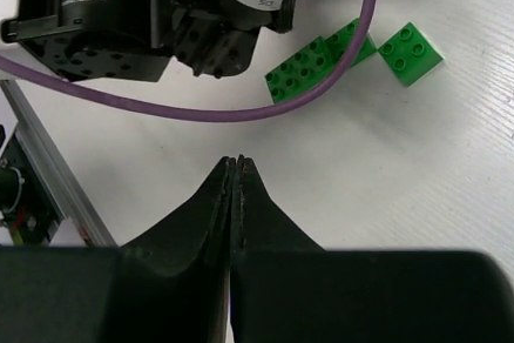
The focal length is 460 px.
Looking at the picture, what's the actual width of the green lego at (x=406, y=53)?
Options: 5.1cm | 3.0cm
3.0cm
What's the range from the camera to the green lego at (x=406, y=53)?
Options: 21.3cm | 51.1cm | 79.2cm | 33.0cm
33.0cm
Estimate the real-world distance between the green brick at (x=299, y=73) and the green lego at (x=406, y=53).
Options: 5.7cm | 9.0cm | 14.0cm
9.0cm
